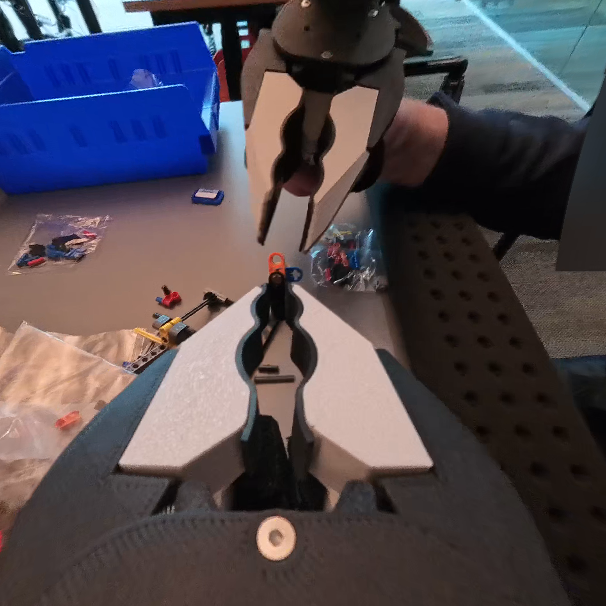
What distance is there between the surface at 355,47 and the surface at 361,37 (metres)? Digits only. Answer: 0.008
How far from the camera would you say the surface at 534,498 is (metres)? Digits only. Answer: 0.179
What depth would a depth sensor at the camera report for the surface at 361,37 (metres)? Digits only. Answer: 0.195
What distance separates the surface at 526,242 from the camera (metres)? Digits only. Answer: 1.367
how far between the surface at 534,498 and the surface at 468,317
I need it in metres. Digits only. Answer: 0.124
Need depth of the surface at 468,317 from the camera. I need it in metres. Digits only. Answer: 0.258
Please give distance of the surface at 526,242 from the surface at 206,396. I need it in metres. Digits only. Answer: 1.604
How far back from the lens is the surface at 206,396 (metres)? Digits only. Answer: 0.076
